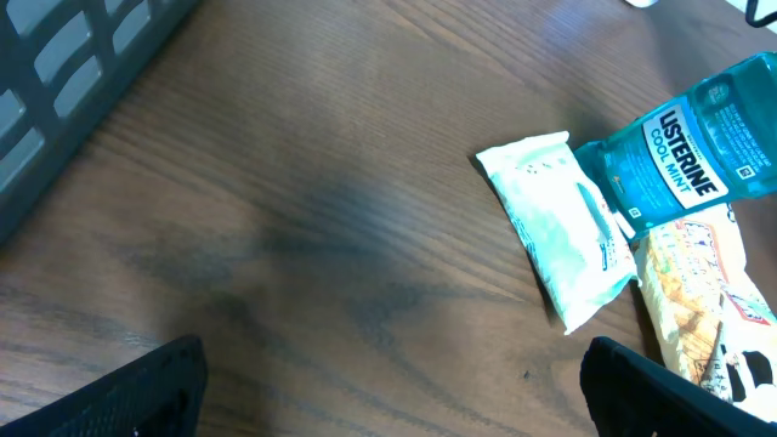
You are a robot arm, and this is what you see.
With respect to the gripper tips, the lateral displacement of the white wipes pack seen at column 551, row 198 is 10.0 cm right.
In the wrist view, the vertical jog that puts the tool tip in line with the teal mouthwash bottle seen at column 688, row 159 is 0.5 cm up.
Aligning the TCP with the teal mouthwash bottle seen at column 688, row 159 requires a shift to the right.
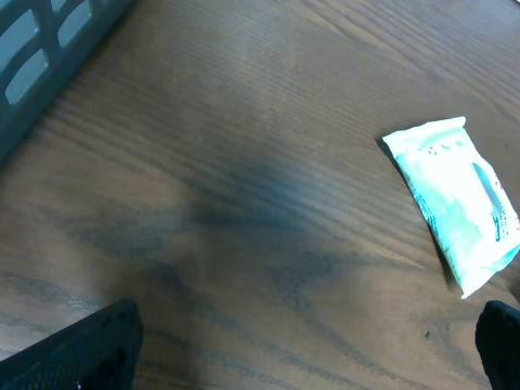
With respect to the gripper tips, the lateral displacement of the white wipes pack seen at column 459, row 195 is 10.7 cm right.
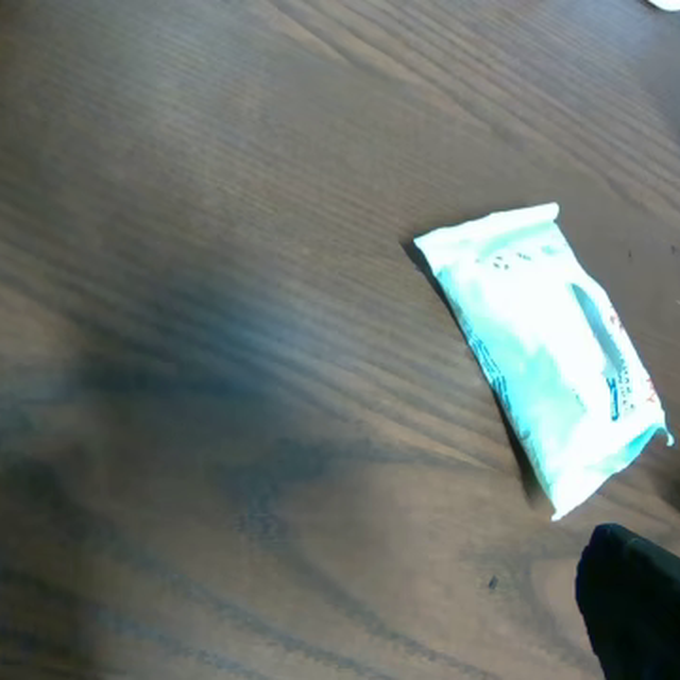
With respect to the gripper tips, the lateral displacement of the white wipes pack seen at column 548, row 340 is 10.7 cm right.
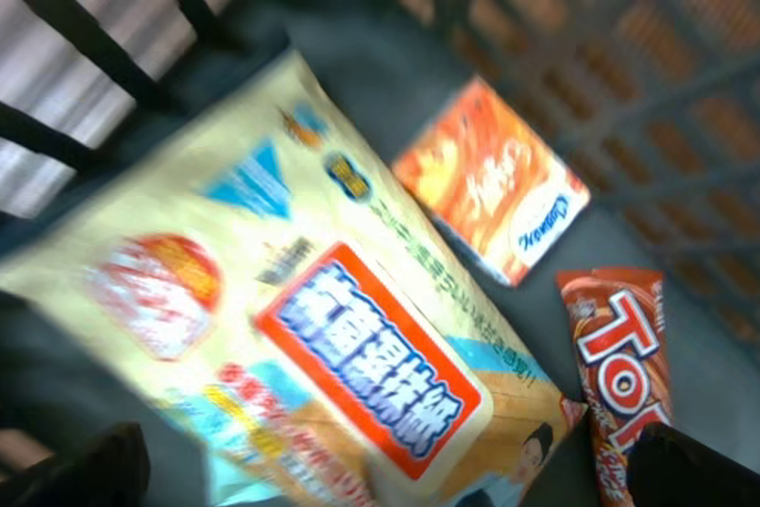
With respect to the gripper tips, the lateral displacement of the orange foil snack packet seen at column 480, row 169 is 4.0 cm right.
